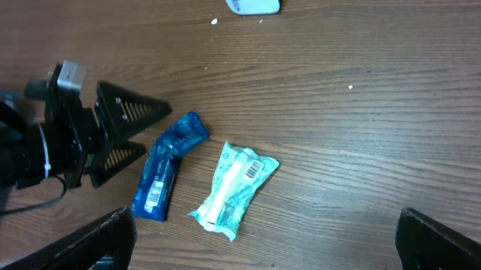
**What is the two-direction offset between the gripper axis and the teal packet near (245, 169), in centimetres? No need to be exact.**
3 centimetres to the left, 14 centimetres down.

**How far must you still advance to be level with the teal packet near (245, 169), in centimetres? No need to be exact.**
23 centimetres.

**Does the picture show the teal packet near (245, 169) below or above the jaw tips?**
Above.

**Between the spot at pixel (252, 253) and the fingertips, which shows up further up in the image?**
The fingertips.

